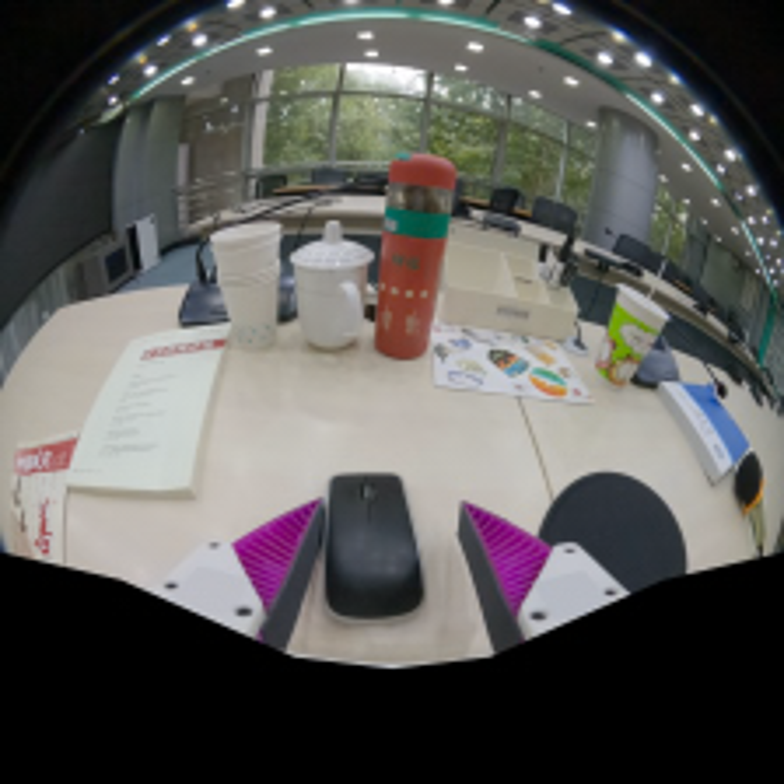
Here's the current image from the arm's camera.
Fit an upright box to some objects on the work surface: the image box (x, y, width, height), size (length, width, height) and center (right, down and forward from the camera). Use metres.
1. black computer mouse: [326, 476, 98, 144]; [0.095, 0.053, 0.036]; [-0.013, 0.094, 0.171] m

